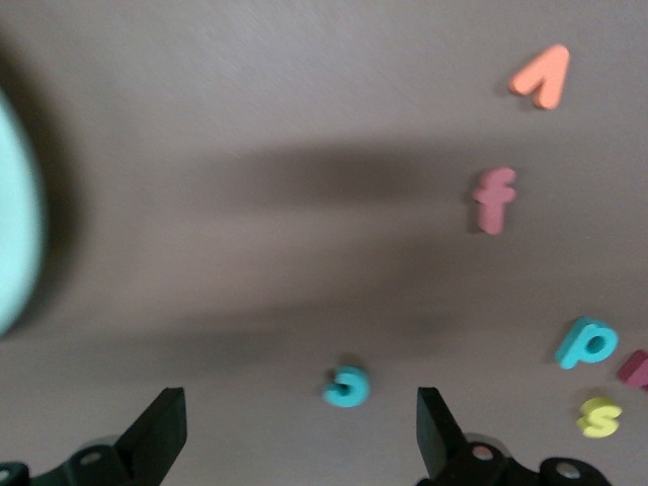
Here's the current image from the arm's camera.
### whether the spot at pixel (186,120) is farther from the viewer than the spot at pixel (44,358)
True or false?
false

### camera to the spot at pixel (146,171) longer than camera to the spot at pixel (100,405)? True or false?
false

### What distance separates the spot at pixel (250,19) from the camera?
0.170 metres

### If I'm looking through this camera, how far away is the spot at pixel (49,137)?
0.184 metres

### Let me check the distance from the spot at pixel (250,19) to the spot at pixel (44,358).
0.219 metres

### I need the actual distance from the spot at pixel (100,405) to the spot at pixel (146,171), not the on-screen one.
0.151 metres

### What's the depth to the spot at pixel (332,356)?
0.229 metres

